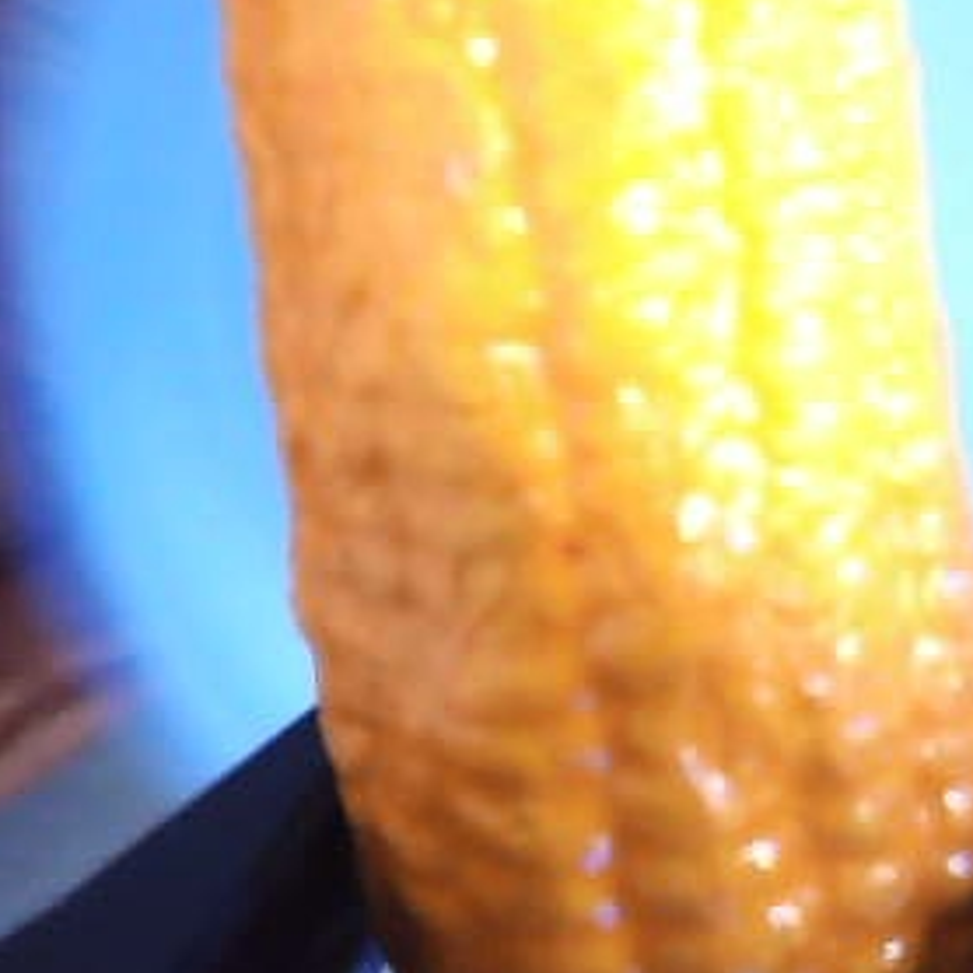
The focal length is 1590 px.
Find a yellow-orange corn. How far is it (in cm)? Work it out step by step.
Position in the image: (649, 589)
Opposite edges: (272, 369), (932, 288)
Size in the image = √((932 − 272)² + (369 − 288)²) = 665 px
Actual size ≈ 3.8 cm
Distance from the camera = focal length × actual size / size in the image = 1590 × 3.8 / 665 = 9.1 cm
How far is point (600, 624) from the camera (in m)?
0.084
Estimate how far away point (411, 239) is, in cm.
8.4
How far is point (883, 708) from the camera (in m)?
0.088
